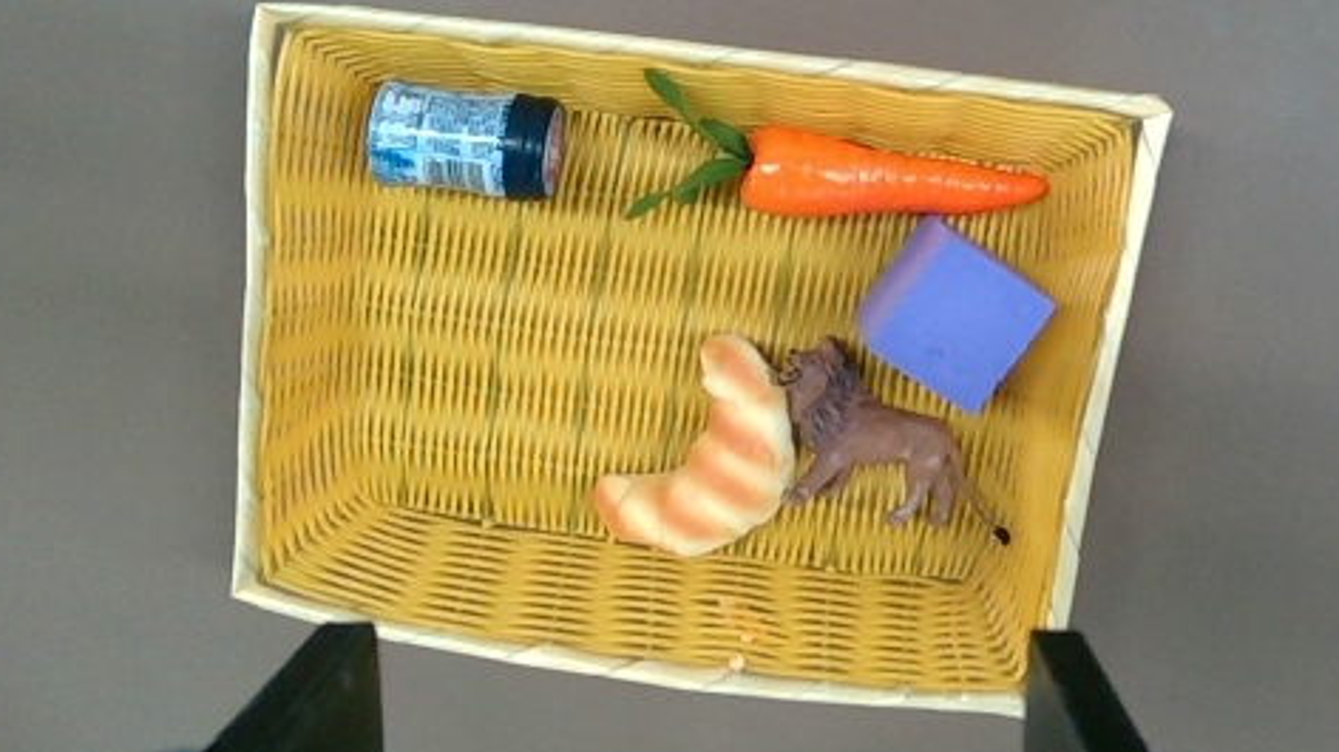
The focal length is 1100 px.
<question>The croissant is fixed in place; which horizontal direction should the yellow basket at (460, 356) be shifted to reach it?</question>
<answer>right</answer>
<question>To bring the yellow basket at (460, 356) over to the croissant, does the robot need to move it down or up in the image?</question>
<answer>down</answer>
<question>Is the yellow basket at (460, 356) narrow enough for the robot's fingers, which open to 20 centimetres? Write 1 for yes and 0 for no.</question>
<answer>0</answer>
